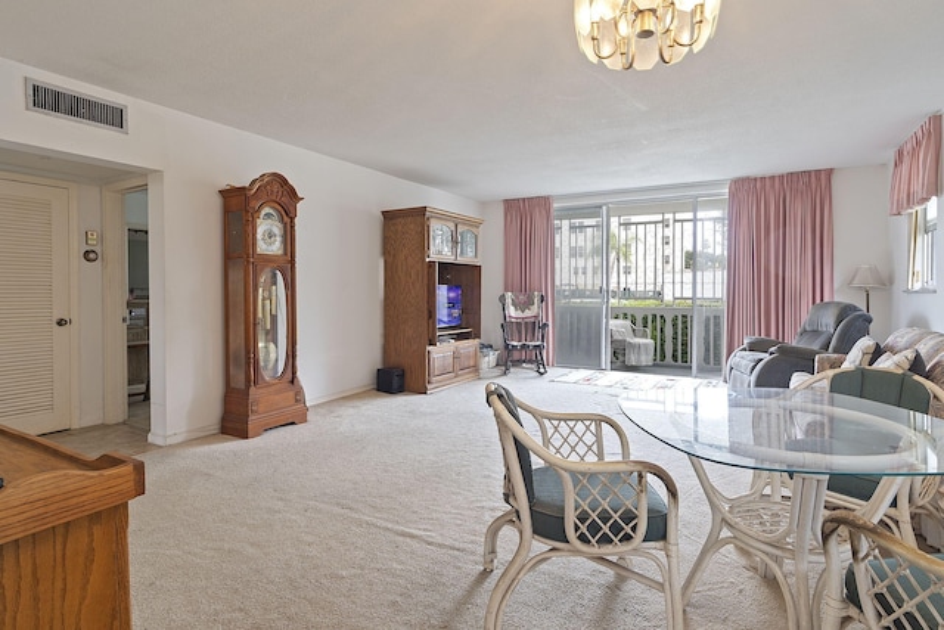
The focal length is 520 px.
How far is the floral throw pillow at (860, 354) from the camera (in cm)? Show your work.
Edge pixels: (868, 335), (844, 368)
True size ≈ 27.7 cm
Size in pixels = √((868 - 844)² + (368 - 335)²) = 41 px
Distance = focal length · true size / size in pixels = 520 · 27.7 / 41 = 351.3 cm
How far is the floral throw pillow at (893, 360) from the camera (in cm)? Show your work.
Edge pixels: (872, 365), (914, 359)
True size ≈ 23.1 cm
Size in pixels = √((914 - 872)² + (365 - 359)²) = 42 px
Distance = focal length · true size / size in pixels = 520 · 23.1 / 42 = 286.0 cm
